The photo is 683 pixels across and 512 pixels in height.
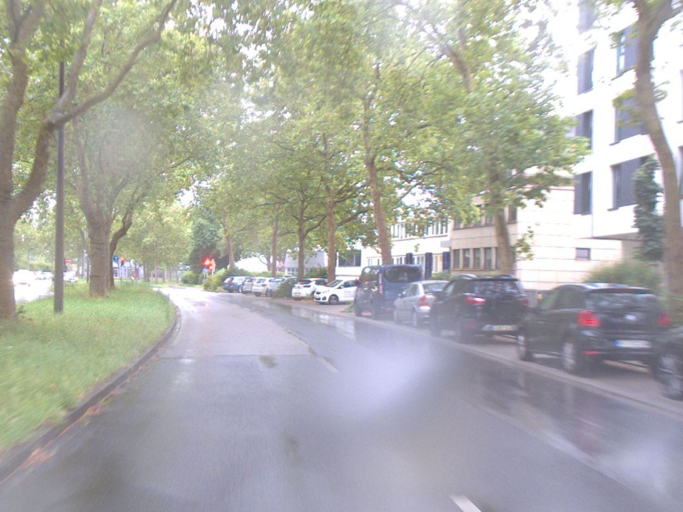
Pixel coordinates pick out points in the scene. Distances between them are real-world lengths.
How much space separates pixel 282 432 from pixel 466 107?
20765 mm

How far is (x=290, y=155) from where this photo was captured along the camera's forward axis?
56.4m

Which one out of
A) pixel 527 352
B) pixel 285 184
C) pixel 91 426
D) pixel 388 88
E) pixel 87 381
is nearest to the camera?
pixel 91 426

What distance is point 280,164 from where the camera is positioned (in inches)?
2485

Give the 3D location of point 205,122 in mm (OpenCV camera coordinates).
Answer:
(-7700, -7213, 51064)

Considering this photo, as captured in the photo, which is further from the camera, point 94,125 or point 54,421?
point 94,125

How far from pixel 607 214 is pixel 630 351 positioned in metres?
31.9

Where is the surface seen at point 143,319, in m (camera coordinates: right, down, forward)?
(-5.76, 1.76, 25.97)

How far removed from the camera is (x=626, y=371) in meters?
15.4

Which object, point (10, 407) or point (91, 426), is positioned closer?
point (10, 407)

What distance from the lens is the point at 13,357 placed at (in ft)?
45.4

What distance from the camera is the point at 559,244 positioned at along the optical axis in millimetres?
58394

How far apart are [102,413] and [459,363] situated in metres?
13.0

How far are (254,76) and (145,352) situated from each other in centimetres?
655

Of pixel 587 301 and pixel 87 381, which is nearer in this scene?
pixel 87 381

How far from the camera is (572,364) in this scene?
1518 centimetres

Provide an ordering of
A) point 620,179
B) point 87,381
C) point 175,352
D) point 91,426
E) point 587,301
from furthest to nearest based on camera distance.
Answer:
1. point 620,179
2. point 175,352
3. point 587,301
4. point 87,381
5. point 91,426

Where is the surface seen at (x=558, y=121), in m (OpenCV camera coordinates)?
(6.12, -3.61, 25.91)

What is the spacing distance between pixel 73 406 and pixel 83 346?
20.7ft

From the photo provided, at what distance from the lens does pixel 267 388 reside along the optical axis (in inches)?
507

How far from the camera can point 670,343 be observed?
487 inches

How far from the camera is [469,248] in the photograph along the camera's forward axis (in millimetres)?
63915

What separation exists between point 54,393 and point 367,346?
452 inches
